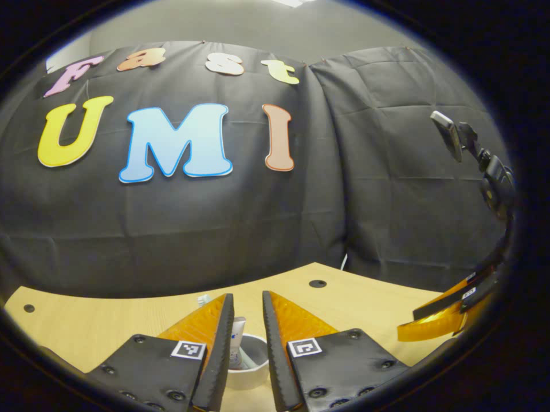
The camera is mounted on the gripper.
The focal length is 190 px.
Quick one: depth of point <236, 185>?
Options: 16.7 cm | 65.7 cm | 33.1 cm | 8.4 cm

65.7 cm

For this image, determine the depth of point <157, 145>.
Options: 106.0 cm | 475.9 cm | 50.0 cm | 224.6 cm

50.0 cm

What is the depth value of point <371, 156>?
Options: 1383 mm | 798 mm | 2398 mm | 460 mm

798 mm

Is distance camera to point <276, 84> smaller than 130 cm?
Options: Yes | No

Yes

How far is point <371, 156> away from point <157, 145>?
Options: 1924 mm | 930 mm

930 mm

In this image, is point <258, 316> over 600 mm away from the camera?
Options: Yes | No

No

